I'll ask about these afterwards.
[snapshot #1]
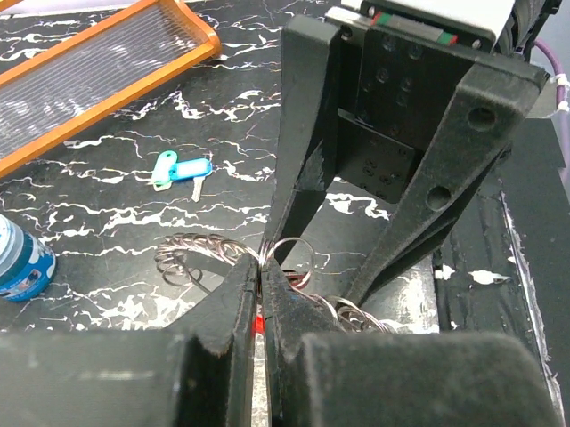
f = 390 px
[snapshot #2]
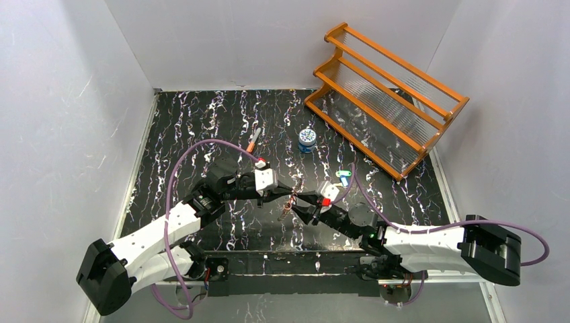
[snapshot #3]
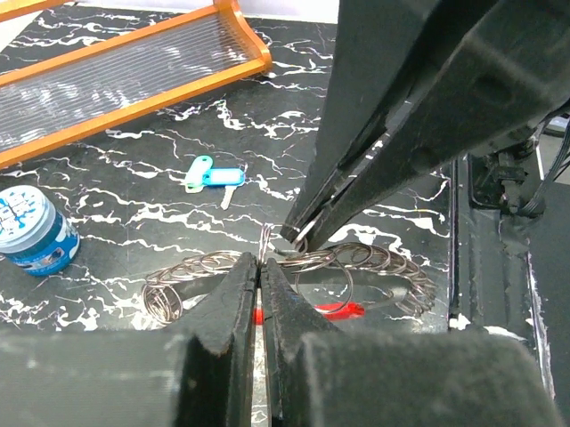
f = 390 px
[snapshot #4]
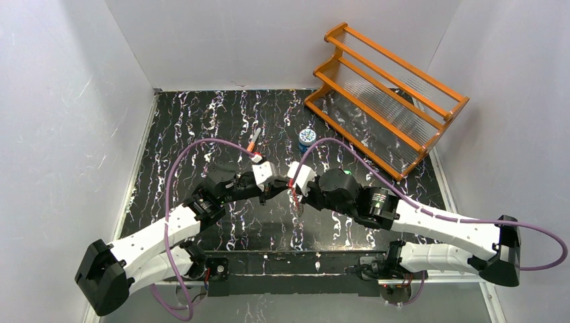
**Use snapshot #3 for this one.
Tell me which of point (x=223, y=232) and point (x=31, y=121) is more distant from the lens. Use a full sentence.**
Out of point (x=223, y=232) and point (x=31, y=121), the one further from the camera is point (x=31, y=121).

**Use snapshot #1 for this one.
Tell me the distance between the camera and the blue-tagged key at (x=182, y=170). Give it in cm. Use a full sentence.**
From where the picture was taken, the blue-tagged key at (x=182, y=170) is about 42.2 cm away.

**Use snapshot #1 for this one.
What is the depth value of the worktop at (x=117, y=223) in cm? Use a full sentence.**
From where the picture was taken, the worktop at (x=117, y=223) is about 40.2 cm away.

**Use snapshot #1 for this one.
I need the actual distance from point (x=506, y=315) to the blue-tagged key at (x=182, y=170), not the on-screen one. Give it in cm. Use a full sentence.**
Taking depth into account, point (x=506, y=315) and the blue-tagged key at (x=182, y=170) are 33.8 cm apart.

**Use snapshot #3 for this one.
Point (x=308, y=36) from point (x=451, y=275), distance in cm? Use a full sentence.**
Measured in 3D, the distance from point (x=308, y=36) to point (x=451, y=275) is 41.6 cm.

